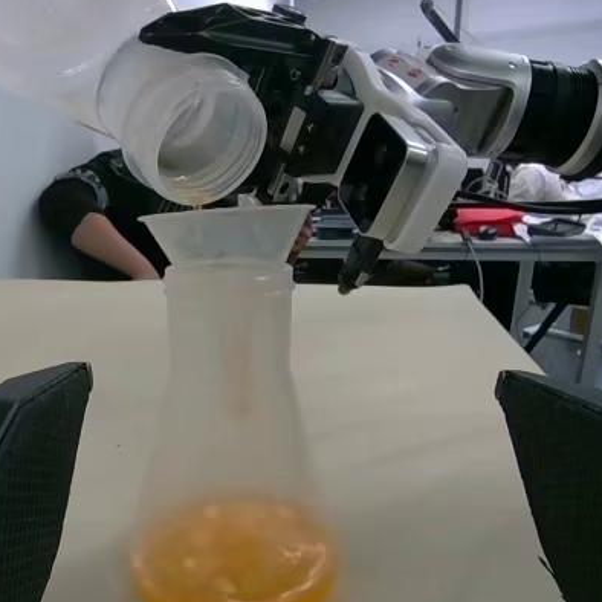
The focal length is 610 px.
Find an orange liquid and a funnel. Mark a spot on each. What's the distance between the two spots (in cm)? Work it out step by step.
Orange liquid: at (233, 567), depth ≈ 23.0 cm
Funnel: at (243, 233), depth ≈ 18.0 cm
Gap across the image ≈ 11.8 cm
Depth gap = 23.0 - 18.0 = 5.0 cm
Total distance = sqrt(gap across the image^2 + depth gap^2) = sqrt(11.8^2 + 5.0^2) = 12.8 cm
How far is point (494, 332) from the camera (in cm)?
60.2
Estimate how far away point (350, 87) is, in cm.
23.4
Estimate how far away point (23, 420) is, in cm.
7.2
